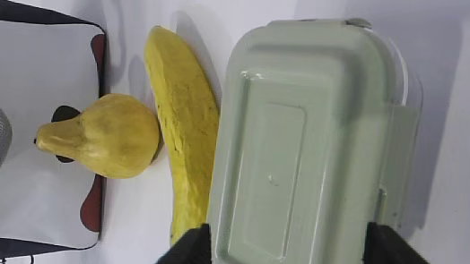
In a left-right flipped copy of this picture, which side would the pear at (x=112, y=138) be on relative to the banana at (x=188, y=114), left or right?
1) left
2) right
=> 2
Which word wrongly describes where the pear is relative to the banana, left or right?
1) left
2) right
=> 2
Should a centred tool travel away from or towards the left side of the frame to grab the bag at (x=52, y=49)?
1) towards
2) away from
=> 1
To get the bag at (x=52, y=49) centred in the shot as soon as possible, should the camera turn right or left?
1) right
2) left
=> 2
